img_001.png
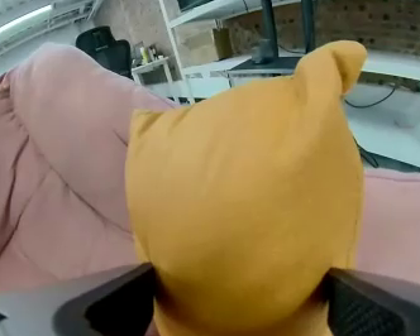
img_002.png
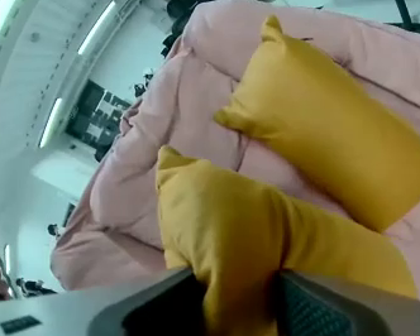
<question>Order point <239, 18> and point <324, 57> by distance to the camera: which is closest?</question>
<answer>Closer: point <324, 57></answer>
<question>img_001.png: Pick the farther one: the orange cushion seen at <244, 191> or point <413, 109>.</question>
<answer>Point <413, 109> is the farther one.</answer>
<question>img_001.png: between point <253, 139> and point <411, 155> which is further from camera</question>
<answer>Looks like point <411, 155>.</answer>
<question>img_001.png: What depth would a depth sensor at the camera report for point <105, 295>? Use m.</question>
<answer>It's roughly 0.052 m from the lens.</answer>
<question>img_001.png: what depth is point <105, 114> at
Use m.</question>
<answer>About 0.239 m from the camera.</answer>
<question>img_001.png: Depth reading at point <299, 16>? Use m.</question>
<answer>Depth: 1.210 m.</answer>
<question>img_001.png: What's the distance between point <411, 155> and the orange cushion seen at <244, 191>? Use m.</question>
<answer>Close to 1.180 m.</answer>
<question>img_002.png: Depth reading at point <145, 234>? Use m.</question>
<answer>Around 0.315 m.</answer>
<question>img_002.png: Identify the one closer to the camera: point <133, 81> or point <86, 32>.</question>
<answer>That's point <86, 32>.</answer>
